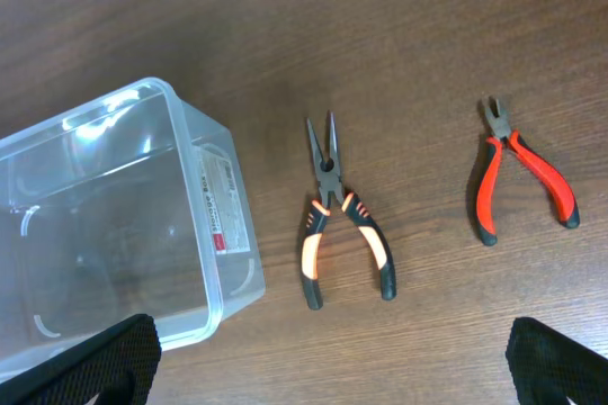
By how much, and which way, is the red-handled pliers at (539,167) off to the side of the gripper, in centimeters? right by 15 cm
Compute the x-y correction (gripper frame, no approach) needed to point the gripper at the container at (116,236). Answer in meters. left by 0.23 m and down by 0.12 m
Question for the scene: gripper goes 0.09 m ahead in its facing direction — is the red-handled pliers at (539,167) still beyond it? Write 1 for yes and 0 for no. 1
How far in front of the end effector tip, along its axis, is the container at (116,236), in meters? approximately 0.25 m
